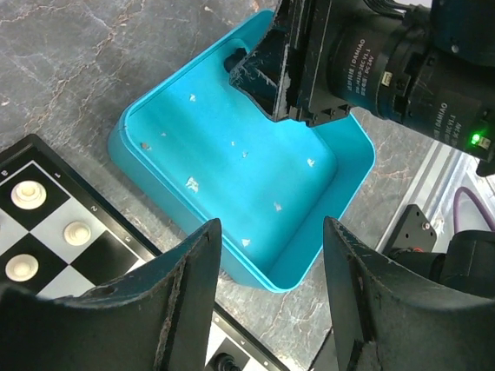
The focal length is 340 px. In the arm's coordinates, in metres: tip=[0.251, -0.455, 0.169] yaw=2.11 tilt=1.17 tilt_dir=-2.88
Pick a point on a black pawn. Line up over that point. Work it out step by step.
Black pawn: at (225, 366)
Going straight down, the gripper lands at: (167, 242)
Gap right in the image ≈ 0.048 m
Gap up in the image ≈ -0.097 m
Image right, in the arm's axes = (cos(yaw), sin(yaw)) = (cos(2.11), sin(2.11)) = (-0.513, 0.858)
Image up, in the arm's axes = (-sin(yaw), cos(yaw)) = (-0.858, -0.513)
Move = gap right × image right + gap up × image up = 0.048 × (-0.513, 0.858) + (-0.097) × (-0.858, -0.513) = (0.059, 0.091) m
Goal = tip + move = (0.251, -0.455) + (0.059, 0.091) = (0.310, -0.364) m
Length of the move = √(0.059² + 0.091²) = 0.108 m
Lined up already (within 0.02 m)? 0.108 ≥ 0.02, so no
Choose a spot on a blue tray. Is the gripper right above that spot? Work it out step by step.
Blue tray: at (198, 148)
Going straight down, the gripper lands at: (167, 242)
Gap right in the image ≈ 0.020 m
Gap up in the image ≈ 0.082 m
Image right, in the arm's axes = (cos(yaw), sin(yaw)) = (cos(2.11), sin(2.11)) = (-0.513, 0.858)
Image up, in the arm's axes = (-sin(yaw), cos(yaw)) = (-0.858, -0.513)
Move = gap right × image right + gap up × image up = 0.020 × (-0.513, 0.858) + 0.082 × (-0.858, -0.513) = (-0.081, -0.025) m
Goal = tip + move = (0.251, -0.455) + (-0.081, -0.025) = (0.170, -0.480) m
Length of the move = √((-0.081)² + (-0.025)²) = 0.085 m
Lined up (within 0.02 m)? 0.085 ≥ 0.02, so no
